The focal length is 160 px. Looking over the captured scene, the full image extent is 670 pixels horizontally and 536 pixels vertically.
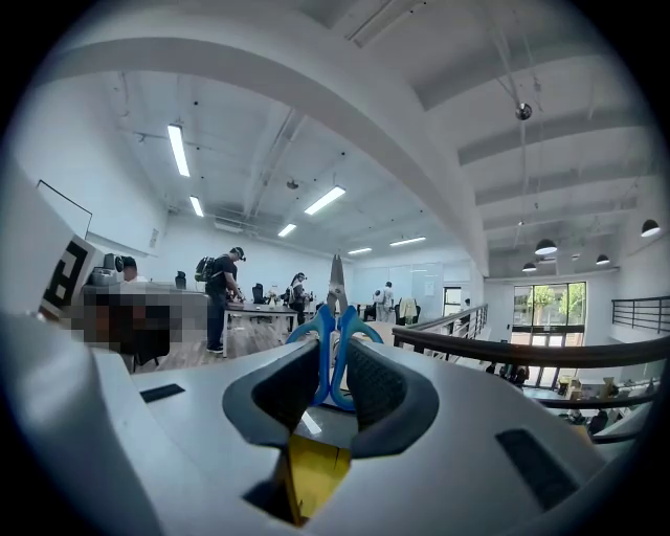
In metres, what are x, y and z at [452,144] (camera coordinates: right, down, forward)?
(2.016, -2.069, 1.946)

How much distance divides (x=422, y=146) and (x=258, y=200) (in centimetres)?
408.4

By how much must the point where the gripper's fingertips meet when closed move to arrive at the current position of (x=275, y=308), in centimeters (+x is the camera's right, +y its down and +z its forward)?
(-103.4, 69.9, 254.1)

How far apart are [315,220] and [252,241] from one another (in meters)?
2.36

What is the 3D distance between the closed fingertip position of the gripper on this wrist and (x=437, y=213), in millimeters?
1988

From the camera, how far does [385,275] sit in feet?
18.74

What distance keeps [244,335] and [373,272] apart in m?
4.79

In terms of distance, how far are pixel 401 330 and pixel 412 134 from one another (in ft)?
5.09

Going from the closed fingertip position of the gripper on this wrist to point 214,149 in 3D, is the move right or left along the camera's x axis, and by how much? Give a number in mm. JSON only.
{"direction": "left", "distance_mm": 2249}

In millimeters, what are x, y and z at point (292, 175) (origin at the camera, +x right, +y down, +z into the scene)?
(-943, -2012, 3194)

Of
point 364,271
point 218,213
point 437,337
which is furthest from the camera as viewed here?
point 364,271

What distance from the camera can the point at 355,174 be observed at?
3.06 m

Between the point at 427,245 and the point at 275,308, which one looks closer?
the point at 275,308

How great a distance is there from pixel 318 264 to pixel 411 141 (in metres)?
5.68

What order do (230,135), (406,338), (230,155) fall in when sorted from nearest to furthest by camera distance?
1. (406,338)
2. (230,135)
3. (230,155)

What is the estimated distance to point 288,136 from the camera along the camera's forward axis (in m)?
2.02

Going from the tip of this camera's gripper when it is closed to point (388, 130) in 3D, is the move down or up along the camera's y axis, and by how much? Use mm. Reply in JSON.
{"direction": "up", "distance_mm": 936}

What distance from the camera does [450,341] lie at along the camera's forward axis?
599 millimetres

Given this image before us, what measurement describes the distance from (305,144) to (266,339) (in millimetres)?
3792

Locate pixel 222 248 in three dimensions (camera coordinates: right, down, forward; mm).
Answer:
(-3799, -575, 4693)

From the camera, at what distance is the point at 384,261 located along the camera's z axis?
19.322ft

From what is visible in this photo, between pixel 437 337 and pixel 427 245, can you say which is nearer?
pixel 437 337

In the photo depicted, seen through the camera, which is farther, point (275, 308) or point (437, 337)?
point (275, 308)

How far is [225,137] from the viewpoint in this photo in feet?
6.41

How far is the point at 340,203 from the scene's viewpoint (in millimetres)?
4197

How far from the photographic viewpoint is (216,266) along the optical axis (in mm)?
2043

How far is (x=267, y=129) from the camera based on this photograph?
6.099 feet
